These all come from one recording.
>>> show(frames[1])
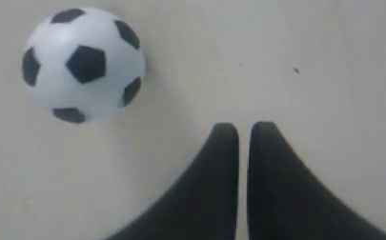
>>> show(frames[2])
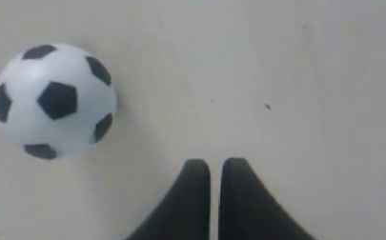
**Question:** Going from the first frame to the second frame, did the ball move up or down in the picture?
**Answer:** down

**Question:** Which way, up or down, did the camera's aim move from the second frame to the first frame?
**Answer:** down

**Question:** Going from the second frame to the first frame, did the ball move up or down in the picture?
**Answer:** up

